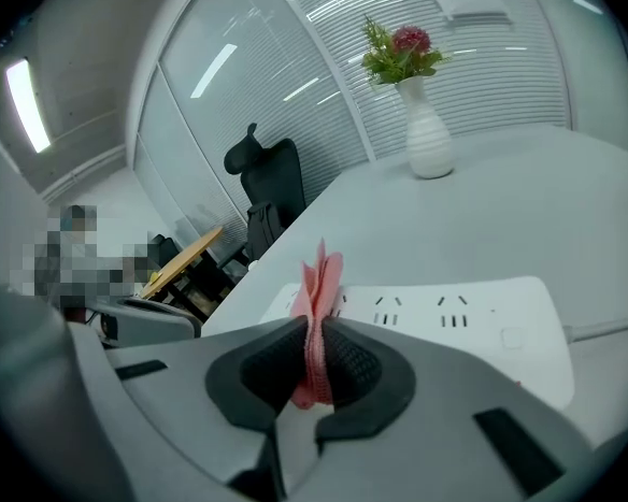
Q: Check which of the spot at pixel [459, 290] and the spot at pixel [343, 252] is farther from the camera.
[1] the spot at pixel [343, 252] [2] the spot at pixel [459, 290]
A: [1] the spot at pixel [343, 252]
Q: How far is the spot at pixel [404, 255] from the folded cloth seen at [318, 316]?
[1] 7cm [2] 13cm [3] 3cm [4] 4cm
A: [2] 13cm
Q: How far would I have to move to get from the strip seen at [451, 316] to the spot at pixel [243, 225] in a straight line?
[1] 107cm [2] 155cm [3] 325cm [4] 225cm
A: [2] 155cm
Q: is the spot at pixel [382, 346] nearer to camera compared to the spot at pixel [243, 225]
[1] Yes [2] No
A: [1] Yes
